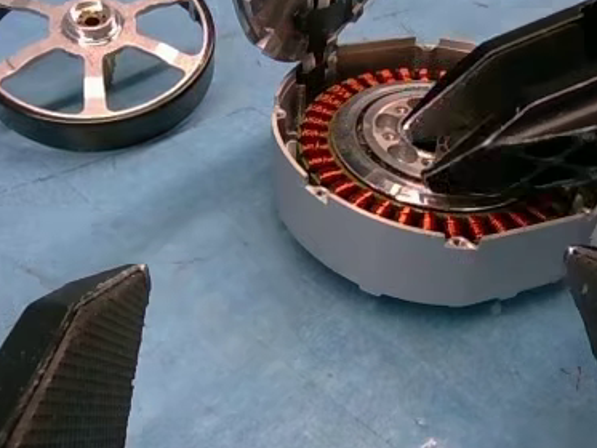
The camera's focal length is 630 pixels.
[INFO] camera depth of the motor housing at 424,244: 141 mm.
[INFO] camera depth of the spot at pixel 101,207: 185 mm.
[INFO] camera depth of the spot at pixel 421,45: 203 mm.
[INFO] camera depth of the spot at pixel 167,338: 153 mm.
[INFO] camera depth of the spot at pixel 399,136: 168 mm.
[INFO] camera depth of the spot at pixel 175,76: 239 mm.
